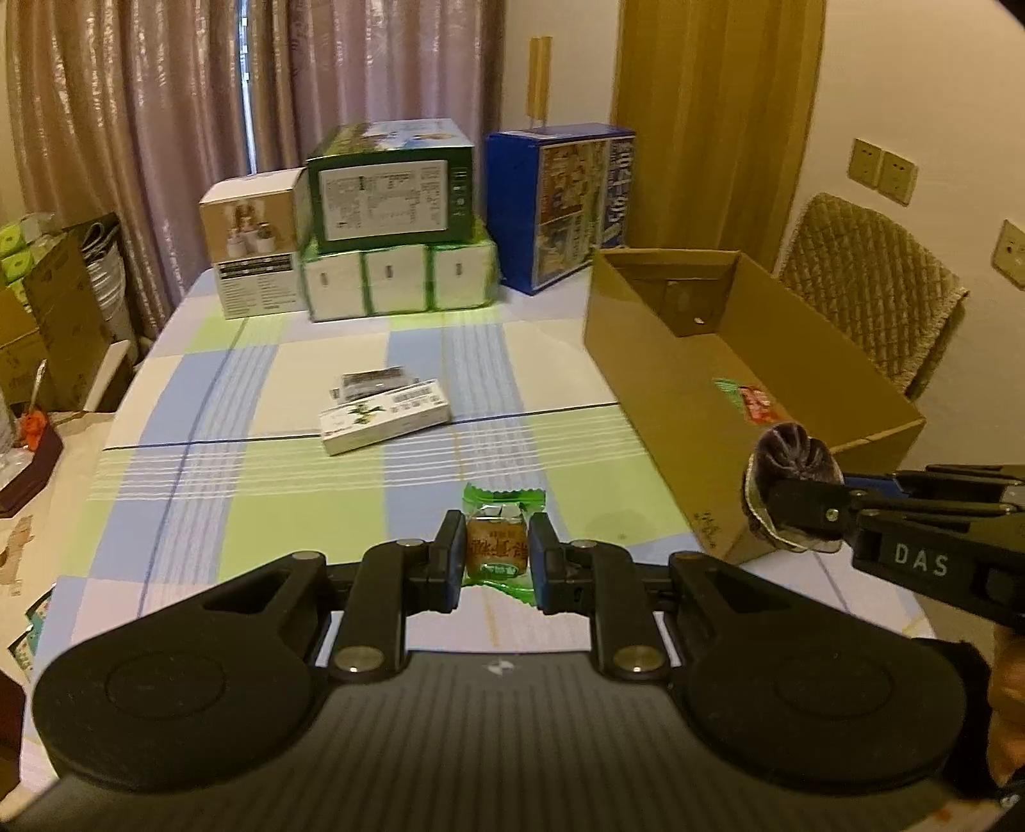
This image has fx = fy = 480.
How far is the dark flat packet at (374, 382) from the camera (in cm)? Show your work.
Physical size ≈ 8.5 cm
Edges: (333, 391), (411, 375)
Apparent size = √((411 - 333)² + (391 - 375)²) = 80 px
Depth = focal length × physical size / apparent size = 480 × 8.5 / 80 = 51.0 cm
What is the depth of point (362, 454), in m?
0.45
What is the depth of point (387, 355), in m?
0.57
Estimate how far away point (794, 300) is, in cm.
47.1
